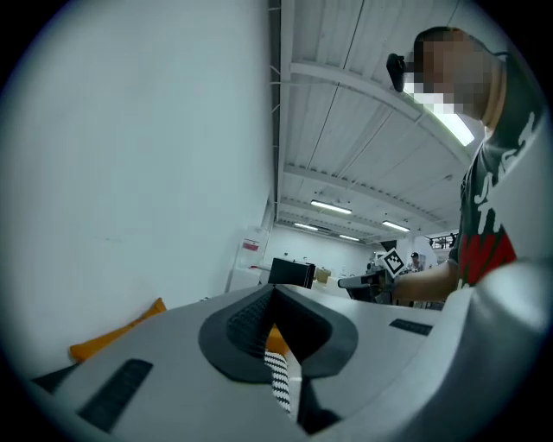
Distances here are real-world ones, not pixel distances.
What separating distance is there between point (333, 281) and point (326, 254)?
125.1 centimetres

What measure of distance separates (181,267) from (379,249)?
23.282 feet

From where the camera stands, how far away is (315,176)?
2.549 m

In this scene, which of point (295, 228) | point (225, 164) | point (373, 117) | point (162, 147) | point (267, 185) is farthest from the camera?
point (295, 228)

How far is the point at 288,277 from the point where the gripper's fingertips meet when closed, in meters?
1.178

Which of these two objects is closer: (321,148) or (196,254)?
(196,254)

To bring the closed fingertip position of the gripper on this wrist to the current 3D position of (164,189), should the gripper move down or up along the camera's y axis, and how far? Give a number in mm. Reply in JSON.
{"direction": "up", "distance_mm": 164}

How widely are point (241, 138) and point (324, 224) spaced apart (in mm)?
4512

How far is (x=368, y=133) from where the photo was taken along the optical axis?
1369mm

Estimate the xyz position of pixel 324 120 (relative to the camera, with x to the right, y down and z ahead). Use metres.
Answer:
(0.677, -1.362, 1.441)

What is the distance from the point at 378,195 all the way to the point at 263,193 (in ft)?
8.384

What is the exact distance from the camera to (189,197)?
514 mm

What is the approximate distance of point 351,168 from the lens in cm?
218.7

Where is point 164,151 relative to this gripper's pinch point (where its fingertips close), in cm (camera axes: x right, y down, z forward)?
(-36.7, -28.2, 21.2)

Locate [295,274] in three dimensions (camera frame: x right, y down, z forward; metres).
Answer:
(0.195, 0.511, 1.168)

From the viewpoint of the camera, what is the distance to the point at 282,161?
2257mm

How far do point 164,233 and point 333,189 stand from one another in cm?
334.9

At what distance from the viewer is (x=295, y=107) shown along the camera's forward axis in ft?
4.517

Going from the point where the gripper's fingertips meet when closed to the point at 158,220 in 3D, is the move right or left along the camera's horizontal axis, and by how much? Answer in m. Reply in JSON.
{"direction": "left", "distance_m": 0.415}

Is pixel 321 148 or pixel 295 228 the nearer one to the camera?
pixel 321 148

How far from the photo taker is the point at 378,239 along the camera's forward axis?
4.553m

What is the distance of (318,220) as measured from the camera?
15.637ft

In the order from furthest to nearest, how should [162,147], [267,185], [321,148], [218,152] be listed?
[267,185] > [321,148] > [218,152] > [162,147]

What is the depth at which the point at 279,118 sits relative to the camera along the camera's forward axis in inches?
59.86

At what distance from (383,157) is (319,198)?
2153 mm

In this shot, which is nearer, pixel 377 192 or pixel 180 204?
pixel 180 204

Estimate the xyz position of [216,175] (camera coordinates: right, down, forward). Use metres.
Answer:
(-0.331, -0.260, 0.690)
